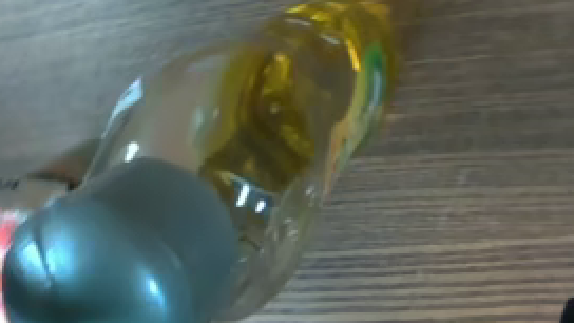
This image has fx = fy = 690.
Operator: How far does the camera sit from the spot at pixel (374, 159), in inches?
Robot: 9.9
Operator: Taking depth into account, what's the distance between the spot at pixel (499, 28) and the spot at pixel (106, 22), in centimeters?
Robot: 14.5
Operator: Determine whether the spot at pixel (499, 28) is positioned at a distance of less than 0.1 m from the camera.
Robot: no
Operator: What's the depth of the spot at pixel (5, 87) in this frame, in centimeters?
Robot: 28.5
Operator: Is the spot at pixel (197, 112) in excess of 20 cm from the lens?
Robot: no
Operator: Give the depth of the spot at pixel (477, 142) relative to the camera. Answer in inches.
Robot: 9.4
